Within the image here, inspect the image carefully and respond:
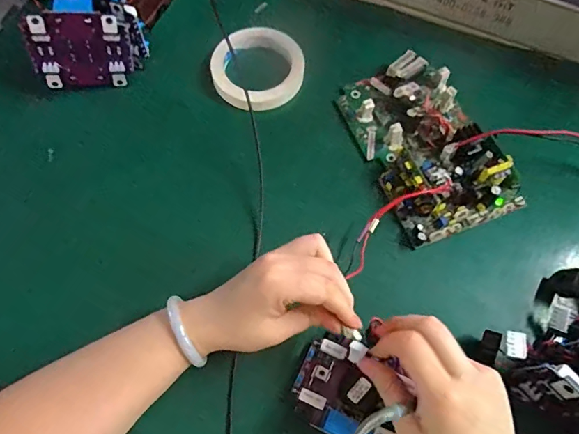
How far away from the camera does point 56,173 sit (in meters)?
0.541

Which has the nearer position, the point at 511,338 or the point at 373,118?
the point at 511,338

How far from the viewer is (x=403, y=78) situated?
1.591ft

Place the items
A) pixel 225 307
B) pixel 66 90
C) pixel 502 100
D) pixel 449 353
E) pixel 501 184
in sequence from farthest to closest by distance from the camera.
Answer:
pixel 502 100, pixel 66 90, pixel 501 184, pixel 225 307, pixel 449 353

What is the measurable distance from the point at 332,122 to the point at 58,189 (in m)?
0.351

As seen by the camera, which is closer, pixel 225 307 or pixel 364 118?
pixel 225 307

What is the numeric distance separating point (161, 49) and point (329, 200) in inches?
10.89

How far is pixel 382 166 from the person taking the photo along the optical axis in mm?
465

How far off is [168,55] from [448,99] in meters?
0.322

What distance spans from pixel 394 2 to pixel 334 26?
7.4 cm

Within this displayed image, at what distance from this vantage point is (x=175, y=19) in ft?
1.784

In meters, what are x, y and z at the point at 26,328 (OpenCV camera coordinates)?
(-0.356, 0.150, 0.565)

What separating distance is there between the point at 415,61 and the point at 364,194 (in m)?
0.158

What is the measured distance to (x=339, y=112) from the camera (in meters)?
0.494

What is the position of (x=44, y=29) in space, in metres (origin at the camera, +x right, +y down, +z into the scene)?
(-0.243, -0.185, 0.435)

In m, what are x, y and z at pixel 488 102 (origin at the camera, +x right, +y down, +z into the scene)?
(0.235, -0.135, 0.545)

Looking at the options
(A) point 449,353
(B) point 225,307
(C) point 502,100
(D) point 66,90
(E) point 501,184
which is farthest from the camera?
(C) point 502,100

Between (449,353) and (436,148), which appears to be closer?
(449,353)

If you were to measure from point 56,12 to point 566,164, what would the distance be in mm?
540

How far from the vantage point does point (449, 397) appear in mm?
279

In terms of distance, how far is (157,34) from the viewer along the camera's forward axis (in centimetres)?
53.9

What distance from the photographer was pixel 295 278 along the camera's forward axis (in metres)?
0.317

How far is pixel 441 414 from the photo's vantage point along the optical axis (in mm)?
278
